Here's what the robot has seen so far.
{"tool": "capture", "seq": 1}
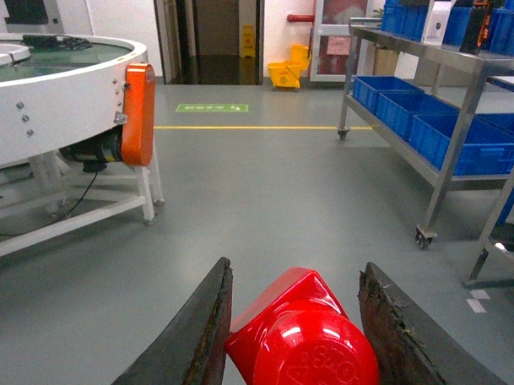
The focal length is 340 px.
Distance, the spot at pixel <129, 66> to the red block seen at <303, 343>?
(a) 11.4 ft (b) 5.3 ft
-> b
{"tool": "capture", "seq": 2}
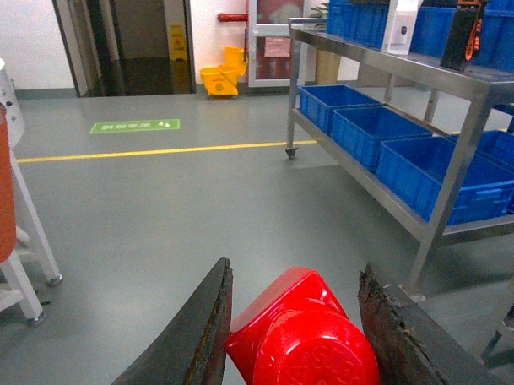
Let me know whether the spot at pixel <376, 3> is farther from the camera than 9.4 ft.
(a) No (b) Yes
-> a
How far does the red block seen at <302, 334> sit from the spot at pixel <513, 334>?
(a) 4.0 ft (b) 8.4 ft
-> a
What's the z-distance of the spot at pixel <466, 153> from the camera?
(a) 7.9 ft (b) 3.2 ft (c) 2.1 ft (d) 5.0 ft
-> b
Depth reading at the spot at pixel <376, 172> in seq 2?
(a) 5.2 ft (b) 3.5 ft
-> a
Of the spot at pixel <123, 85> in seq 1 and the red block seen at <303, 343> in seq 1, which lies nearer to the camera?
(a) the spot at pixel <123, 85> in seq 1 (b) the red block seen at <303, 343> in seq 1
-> b
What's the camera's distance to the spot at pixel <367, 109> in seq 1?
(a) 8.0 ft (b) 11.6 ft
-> a
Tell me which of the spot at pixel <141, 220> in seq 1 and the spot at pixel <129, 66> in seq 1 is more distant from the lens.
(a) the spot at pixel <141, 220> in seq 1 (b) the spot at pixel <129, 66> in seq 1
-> a
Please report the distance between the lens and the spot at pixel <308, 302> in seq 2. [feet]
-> 0.3 ft.
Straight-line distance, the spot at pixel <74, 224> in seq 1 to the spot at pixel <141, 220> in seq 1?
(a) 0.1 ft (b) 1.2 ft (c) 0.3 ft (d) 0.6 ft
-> b
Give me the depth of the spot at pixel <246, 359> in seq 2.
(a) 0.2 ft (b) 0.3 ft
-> b
